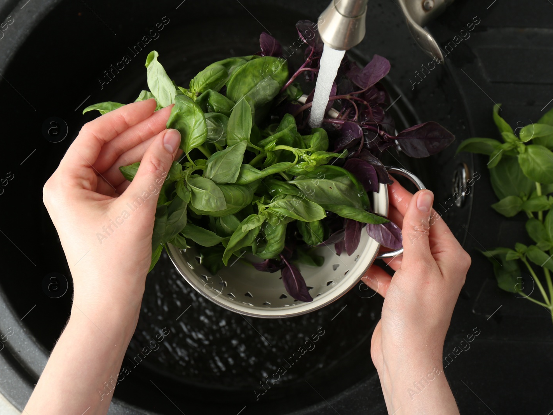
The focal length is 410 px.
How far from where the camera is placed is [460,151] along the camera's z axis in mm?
635

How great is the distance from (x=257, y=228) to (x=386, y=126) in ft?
0.60

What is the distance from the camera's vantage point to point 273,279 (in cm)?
57

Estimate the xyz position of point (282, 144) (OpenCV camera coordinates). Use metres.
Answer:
(0.01, -0.06, 0.42)

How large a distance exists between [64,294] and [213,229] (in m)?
0.33

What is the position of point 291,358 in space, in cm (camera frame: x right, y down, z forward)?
(2, 24, 65)

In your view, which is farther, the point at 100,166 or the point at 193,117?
the point at 100,166

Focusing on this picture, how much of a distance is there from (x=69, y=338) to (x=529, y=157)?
2.12 ft

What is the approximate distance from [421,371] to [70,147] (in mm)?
477

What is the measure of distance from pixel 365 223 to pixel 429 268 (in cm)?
9

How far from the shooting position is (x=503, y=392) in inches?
24.5

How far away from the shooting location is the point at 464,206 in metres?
0.64

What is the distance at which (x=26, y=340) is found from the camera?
0.57m

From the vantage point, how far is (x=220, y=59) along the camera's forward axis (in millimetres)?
699

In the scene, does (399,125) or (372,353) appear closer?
(372,353)

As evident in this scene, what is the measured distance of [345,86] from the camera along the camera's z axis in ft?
1.55

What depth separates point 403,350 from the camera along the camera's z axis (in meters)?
0.49

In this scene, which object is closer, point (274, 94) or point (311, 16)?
point (274, 94)

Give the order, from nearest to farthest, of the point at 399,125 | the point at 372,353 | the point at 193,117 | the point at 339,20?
the point at 339,20
the point at 193,117
the point at 372,353
the point at 399,125

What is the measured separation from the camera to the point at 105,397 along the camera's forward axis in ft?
1.56

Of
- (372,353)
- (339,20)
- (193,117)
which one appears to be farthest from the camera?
(372,353)

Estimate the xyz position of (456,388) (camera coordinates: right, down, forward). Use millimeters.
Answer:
(273, 275, 618)

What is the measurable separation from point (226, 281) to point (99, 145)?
0.22 metres
